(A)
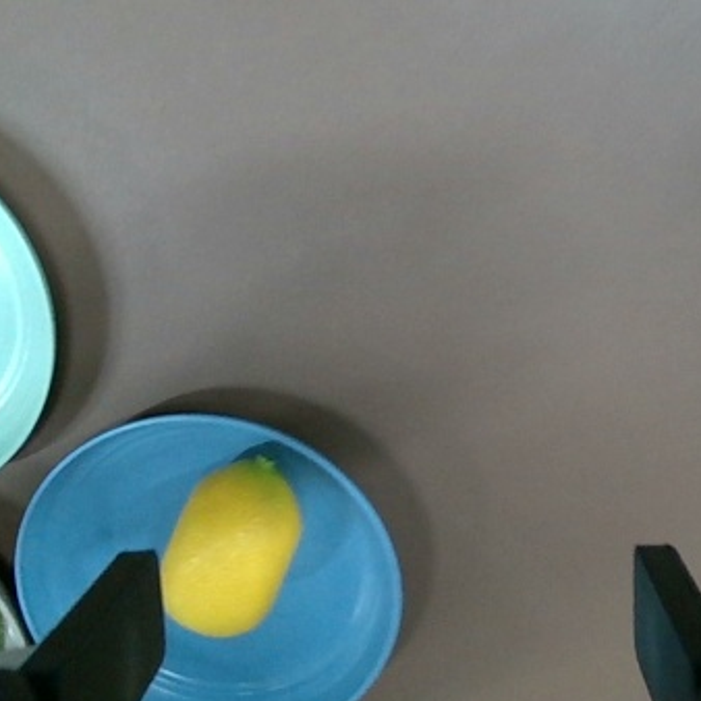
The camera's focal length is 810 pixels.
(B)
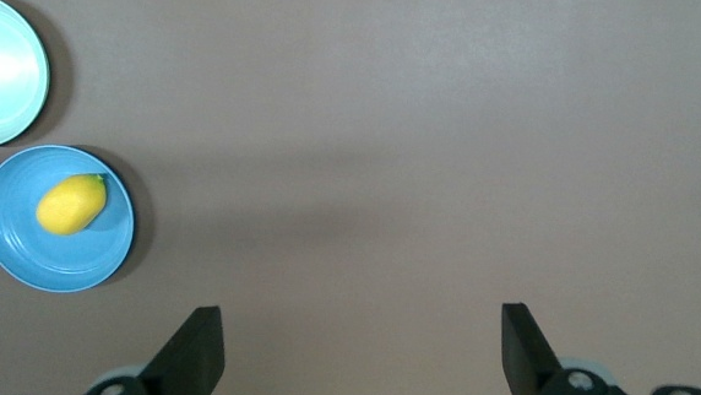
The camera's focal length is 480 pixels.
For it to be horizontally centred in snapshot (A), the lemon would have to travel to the right.
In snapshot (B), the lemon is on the left.
